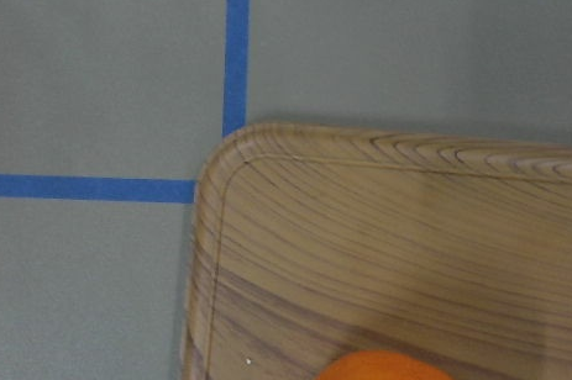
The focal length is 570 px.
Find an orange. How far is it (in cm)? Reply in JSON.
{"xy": [366, 374], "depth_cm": 20.1}
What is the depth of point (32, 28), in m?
0.256
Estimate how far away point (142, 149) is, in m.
0.251
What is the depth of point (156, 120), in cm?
25.1
